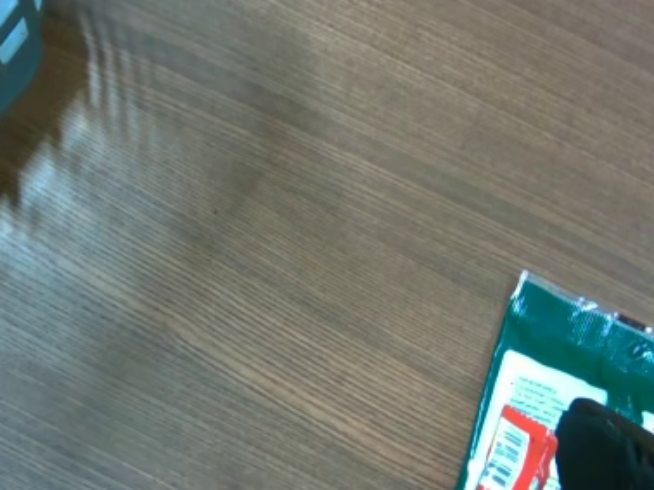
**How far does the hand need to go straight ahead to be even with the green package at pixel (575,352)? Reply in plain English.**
For the fingertips to be even with the green package at pixel (575,352), the arm must advance 167 millimeters.

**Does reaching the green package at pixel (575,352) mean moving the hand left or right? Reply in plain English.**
In this image, the green package at pixel (575,352) sits on the gripper's right.

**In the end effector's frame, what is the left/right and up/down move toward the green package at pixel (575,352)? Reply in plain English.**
The alignment correction needed for the green package at pixel (575,352) in gripper coordinates is 160 millimeters right and 112 millimeters down.

